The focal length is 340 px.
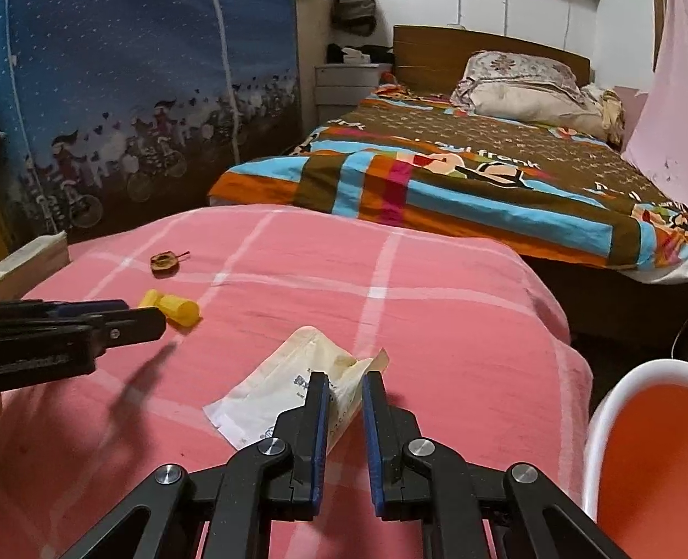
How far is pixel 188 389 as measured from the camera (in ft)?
0.475

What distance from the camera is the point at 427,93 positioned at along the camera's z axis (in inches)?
80.50

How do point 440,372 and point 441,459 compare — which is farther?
point 440,372

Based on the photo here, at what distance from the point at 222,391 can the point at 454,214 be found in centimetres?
50.5

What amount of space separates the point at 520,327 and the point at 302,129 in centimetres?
196.9

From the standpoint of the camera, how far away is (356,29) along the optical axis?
199.3 cm

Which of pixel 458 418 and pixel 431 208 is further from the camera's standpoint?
pixel 431 208

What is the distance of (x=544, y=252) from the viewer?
1.706 feet

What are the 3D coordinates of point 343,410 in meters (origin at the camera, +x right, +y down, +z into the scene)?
(0.000, 0.049, 0.120)

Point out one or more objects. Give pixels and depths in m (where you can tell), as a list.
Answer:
- pink checked cloth (454, 323): 0.166 m
- orange bin (673, 477)
- white paper packet (278, 389): 0.136 m

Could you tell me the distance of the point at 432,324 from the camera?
16.8cm

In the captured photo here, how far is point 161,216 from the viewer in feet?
3.096

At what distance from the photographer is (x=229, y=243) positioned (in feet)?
0.841

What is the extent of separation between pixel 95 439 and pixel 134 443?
0.084ft

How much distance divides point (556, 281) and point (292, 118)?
5.159 ft

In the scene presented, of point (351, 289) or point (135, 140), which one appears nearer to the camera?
point (351, 289)

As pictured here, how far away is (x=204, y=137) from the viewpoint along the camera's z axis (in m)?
1.049

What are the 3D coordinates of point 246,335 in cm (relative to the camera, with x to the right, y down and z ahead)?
(-5.2, 3.0, 17.4)
